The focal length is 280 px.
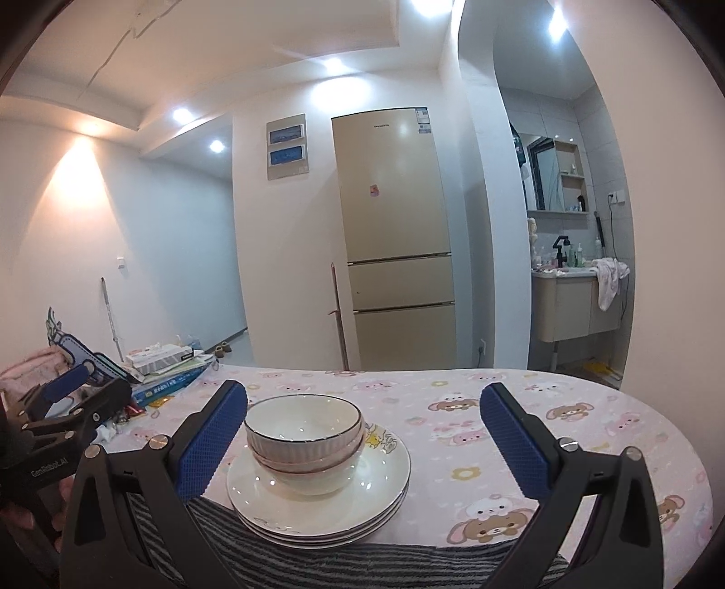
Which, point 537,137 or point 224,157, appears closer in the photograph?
point 537,137

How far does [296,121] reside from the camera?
1732 mm

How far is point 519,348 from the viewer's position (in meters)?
1.428

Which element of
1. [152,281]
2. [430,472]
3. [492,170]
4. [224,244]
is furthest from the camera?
[224,244]

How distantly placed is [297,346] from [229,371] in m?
1.336

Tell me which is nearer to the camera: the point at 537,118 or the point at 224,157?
the point at 537,118

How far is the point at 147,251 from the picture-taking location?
7.174ft

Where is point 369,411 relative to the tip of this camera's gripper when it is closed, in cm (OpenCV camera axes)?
(1.4, 15.2, 33.0)

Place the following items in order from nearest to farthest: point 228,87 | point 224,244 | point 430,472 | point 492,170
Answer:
point 430,472 < point 492,170 < point 228,87 < point 224,244

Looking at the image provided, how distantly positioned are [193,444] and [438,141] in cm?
208.3

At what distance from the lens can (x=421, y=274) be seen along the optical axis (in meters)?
1.343

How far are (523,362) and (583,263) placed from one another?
38.59 inches

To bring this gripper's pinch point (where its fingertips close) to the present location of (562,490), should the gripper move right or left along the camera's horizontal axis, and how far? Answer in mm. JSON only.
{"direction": "right", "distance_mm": 48}

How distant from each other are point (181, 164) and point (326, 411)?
11.935 feet

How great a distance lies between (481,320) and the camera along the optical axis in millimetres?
1665

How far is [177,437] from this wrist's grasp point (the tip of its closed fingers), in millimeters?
87

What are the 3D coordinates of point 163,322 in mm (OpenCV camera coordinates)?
(-2080, 211, 2396)

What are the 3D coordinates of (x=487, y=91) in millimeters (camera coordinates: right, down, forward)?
(751, -1255, 1167)

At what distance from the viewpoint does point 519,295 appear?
1371mm

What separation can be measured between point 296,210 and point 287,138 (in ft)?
1.944

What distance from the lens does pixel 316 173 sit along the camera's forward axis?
179.4 centimetres

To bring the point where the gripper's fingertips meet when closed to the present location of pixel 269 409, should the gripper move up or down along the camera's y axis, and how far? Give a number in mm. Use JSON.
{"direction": "down", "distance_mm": 80}

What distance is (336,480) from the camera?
22.3 centimetres

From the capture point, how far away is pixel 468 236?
1759 mm

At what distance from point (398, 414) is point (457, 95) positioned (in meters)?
1.832

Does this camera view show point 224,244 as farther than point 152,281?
Yes

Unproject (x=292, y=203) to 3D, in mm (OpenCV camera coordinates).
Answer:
(-490, -706, 1846)
